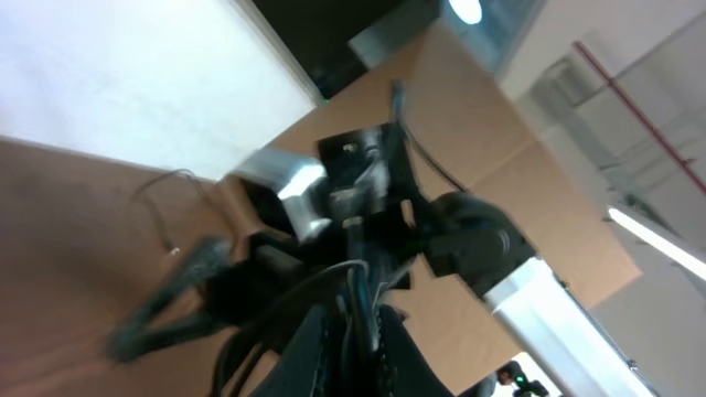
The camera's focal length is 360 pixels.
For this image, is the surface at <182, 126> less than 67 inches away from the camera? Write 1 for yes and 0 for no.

1

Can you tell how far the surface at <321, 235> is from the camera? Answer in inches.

8.2 inches

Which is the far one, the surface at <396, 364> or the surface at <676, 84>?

The surface at <676, 84>

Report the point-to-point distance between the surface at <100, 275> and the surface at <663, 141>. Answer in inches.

132.6 inches

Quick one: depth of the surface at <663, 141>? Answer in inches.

101.5 inches

